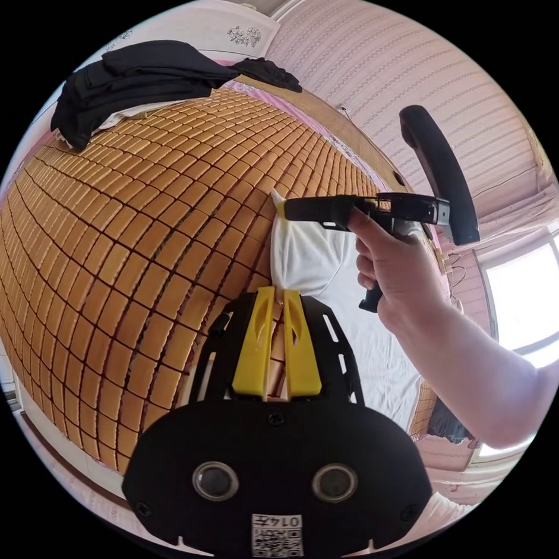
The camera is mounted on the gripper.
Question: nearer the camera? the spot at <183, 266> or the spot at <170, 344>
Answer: The spot at <170, 344>.

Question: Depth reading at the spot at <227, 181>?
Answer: Roughly 21.6 cm.

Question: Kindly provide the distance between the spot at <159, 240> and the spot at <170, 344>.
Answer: Roughly 10.7 cm.

